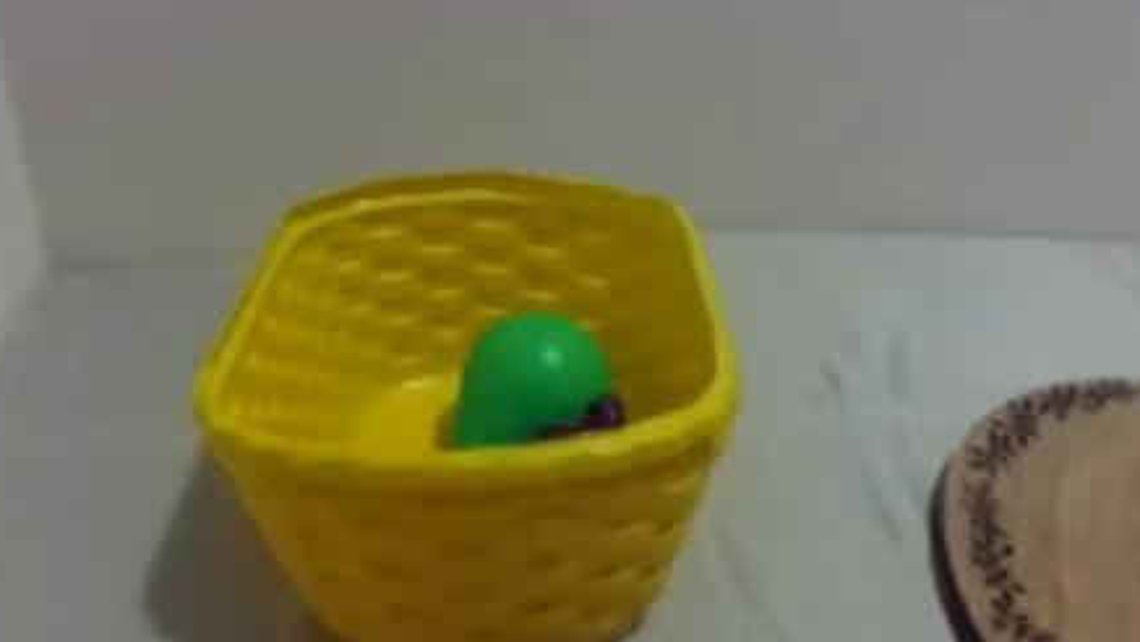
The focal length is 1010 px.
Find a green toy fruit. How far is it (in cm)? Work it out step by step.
Location: (538, 384)
Endpoints: (459, 389), (605, 363)
Apparent size = sqrt((605 - 459)^2 + (389 - 363)^2) = 148 px
Actual size ≈ 6.5 cm
Depth = focal length * actual size / apparent size = 1010 * 6.5 / 148 = 44.4 cm
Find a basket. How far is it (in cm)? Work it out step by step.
Location: (470, 557)
Endpoints: (202, 421), (729, 421)
Apparent size = 729 - 202 = 527 px
Actual size ≈ 17.2 cm
Depth = focal length * actual size / apparent size = 1010 * 17.2 / 527 = 33.0 cm
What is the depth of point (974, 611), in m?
0.38
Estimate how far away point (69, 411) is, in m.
0.53
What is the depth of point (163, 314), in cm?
61.3
